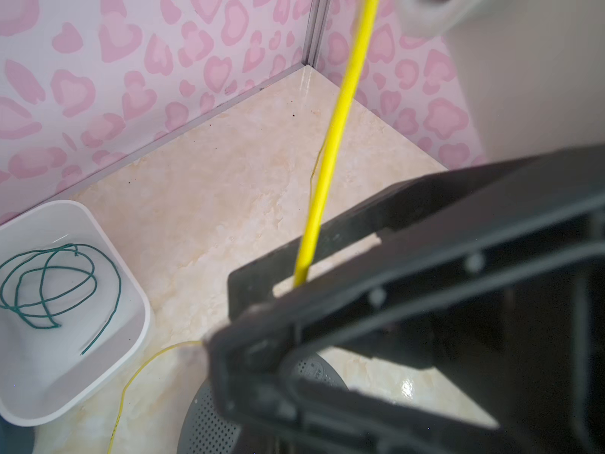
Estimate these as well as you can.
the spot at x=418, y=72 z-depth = 592 millimeters
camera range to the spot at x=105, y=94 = 384 millimeters
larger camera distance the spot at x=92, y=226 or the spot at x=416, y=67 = the spot at x=416, y=67
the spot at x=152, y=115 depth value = 473 millimeters
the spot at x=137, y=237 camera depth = 396 millimeters
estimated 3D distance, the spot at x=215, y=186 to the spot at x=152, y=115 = 186 millimeters
